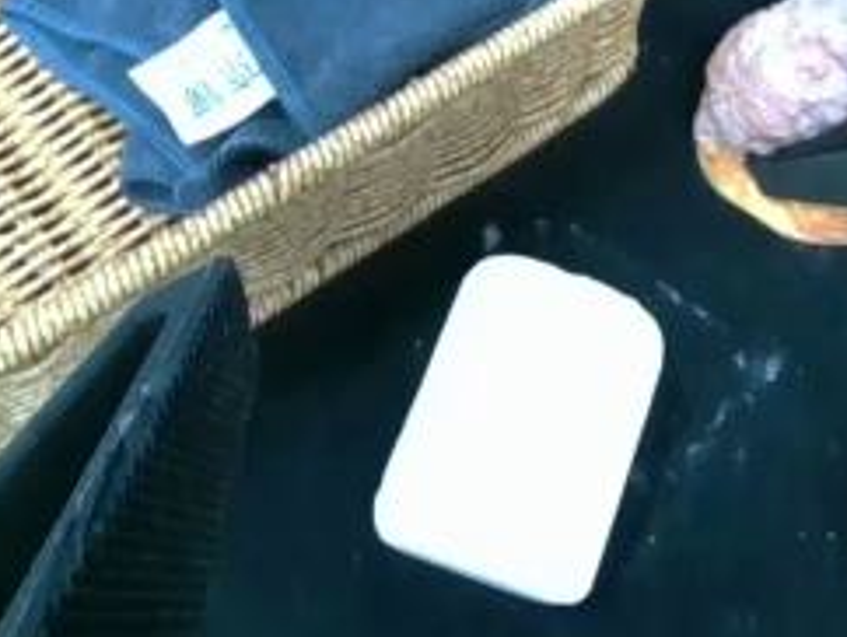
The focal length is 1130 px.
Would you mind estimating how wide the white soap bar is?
About 2.3 in
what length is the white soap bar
About 3.3 in
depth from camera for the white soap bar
About 11.6 in
